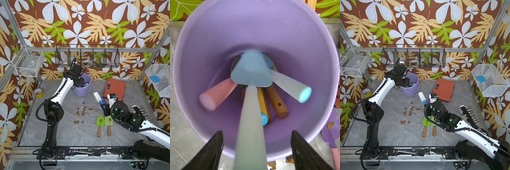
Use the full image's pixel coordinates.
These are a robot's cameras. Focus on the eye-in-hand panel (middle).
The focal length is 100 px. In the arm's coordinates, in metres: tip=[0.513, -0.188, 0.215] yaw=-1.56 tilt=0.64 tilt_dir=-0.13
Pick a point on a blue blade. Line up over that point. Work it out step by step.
Blue blade: at (251, 72)
Where the gripper would land: (249, 111)
Offset right in the picture ≈ -0.002 m
Offset up in the picture ≈ 0.075 m
Picture right, in the arm's axes = (cos(yaw), sin(yaw)) = (cos(-1.56), sin(-1.56)) = (0.011, -1.000)
Picture up, in the arm's axes = (-sin(yaw), cos(yaw)) = (1.000, 0.011)
Move = offset right * picture right + offset up * picture up = -0.002 * (0.011, -1.000) + 0.075 * (1.000, 0.011) = (0.075, 0.003) m
New position = tip + move = (0.513, -0.188) + (0.075, 0.003) = (0.588, -0.185) m
Length of the move = sqrt(0.075^2 + 0.003^2) = 0.075 m
Lined up to begin with (within 0.02 m)? 0.075 >= 0.02, so no
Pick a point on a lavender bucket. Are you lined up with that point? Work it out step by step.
Lavender bucket: at (201, 40)
Where the gripper would land: (249, 111)
Offset right in the picture ≈ -0.072 m
Offset up in the picture ≈ 0.110 m
Picture right, in the arm's axes = (cos(yaw), sin(yaw)) = (cos(-1.56), sin(-1.56)) = (0.011, -1.000)
Picture up, in the arm's axes = (-sin(yaw), cos(yaw)) = (1.000, 0.011)
Move = offset right * picture right + offset up * picture up = -0.072 * (0.011, -1.000) + 0.110 * (1.000, 0.011) = (0.109, 0.073) m
New position = tip + move = (0.513, -0.188) + (0.109, 0.073) = (0.622, -0.115) m
Length of the move = sqrt(0.109^2 + 0.073^2) = 0.131 m
Lined up (within 0.02 m)? 0.131 >= 0.02, so no
